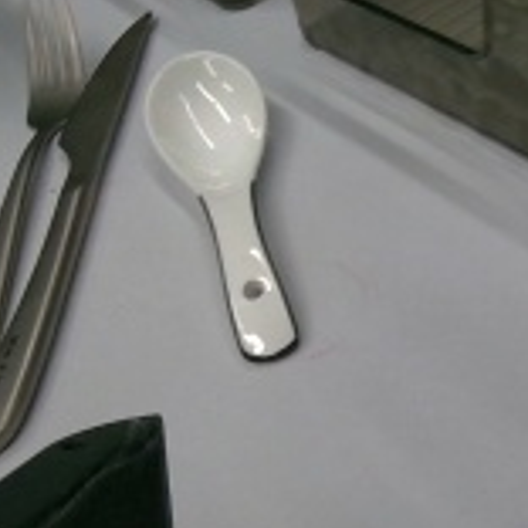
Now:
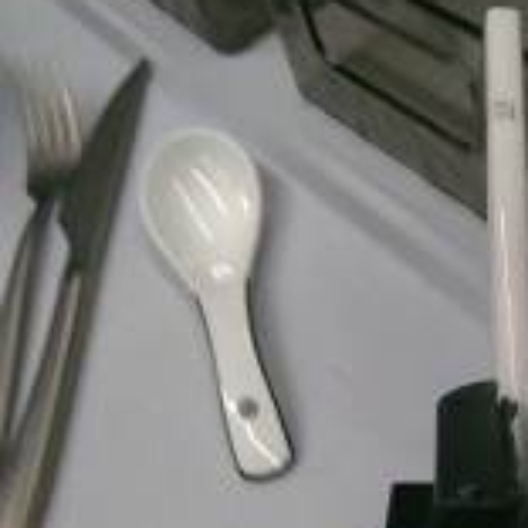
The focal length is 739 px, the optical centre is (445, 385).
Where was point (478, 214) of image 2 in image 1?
[480, 131]
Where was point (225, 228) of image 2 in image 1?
[228, 137]
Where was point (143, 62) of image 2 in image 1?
[147, 15]
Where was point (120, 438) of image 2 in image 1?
[117, 330]
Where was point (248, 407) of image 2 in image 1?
[253, 290]
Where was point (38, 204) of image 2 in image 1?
[39, 133]
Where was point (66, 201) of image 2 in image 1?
[67, 130]
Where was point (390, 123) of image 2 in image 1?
[397, 46]
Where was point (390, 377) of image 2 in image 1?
[396, 270]
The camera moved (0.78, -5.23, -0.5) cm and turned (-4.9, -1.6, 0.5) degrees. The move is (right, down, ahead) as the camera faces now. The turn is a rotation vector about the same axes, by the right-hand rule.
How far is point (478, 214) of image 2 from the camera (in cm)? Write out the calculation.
Same point in image 1: (480, 131)
Lens distortion: small
Without the rotation = (480, 131) rotated by (4.9, 1.6, -0.5) degrees = (500, 57)
Parallax in y = 57 - 214 = -157 px
Pixels from centre = 57 - 385 = -328 px
Depth = (focal length * move down - pixels from centre * move ahead) / parallax = (739 * (-5.23) - (-328) * (-0.5)) / (-157) = (-3864.97 - 164) / (-157) = -4028.97 / (-157) = 25.7 cm
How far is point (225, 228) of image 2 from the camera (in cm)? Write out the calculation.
Same point in image 1: (228, 137)
Lens distortion: small
Without the rotation = (228, 137) rotated by (4.9, 1.6, -0.5) degrees = (241, 69)
Parallax in y = 69 - 228 = -159 px
Pixels from centre = 69 - 385 = -316 px
Depth = (focal length * move down - pixels from centre * move ahead) / parallax = (739 * (-5.23) - (-316) * (-0.5)) / (-159) = (-3864.97 - 158) / (-159) = -4022.97 / (-159) = 25.3 cm
